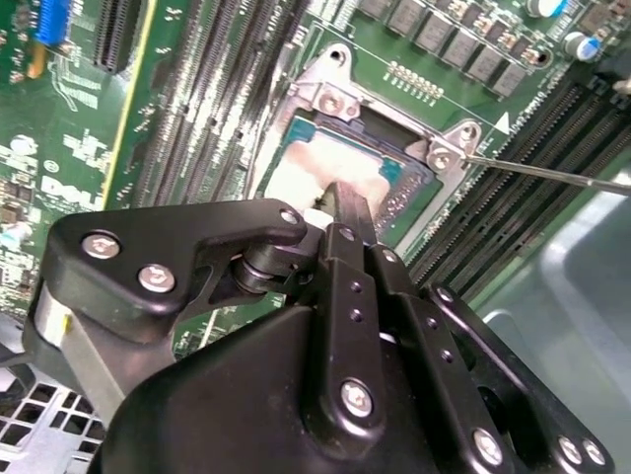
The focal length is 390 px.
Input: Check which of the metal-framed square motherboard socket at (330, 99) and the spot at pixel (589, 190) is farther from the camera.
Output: The spot at pixel (589, 190)
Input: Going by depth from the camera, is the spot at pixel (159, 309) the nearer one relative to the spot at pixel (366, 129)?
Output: Yep
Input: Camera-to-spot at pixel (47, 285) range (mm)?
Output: About 73 mm
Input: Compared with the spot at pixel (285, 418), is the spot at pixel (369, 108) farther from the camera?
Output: Yep
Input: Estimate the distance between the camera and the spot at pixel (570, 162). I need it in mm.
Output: About 149 mm
